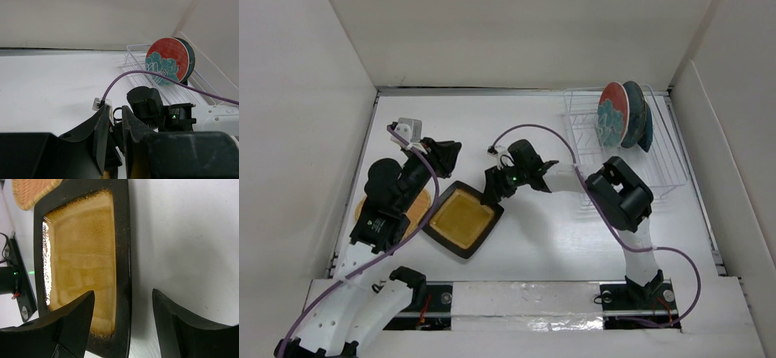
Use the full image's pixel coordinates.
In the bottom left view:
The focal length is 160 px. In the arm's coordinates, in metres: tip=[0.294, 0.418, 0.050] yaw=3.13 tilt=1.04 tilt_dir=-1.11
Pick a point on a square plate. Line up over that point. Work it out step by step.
Square plate: pixel (80, 255)
Spot straight below the gripper: (123, 293)
Error right in the picture ≈ -0.084 m
Error up in the picture ≈ 0.043 m
Picture right, in the arm's axes = (cos(yaw), sin(yaw)) = (cos(3.13), sin(3.13)) = (-1.000, 0.012)
Picture up, in the arm's axes = (-sin(yaw), cos(yaw)) = (-0.012, -1.000)
Move = error right · picture right + error up · picture up = -0.084 · (-1.000, 0.012) + 0.043 · (-0.012, -1.000) = (0.083, -0.044) m
New position = tip + move = (0.294, 0.418) + (0.083, -0.044) = (0.377, 0.374) m
Length of the move = √(0.083² + (-0.044)²) = 0.094 m
Lined up to begin with (within 0.02 m)? 0.094 ≥ 0.02, so no
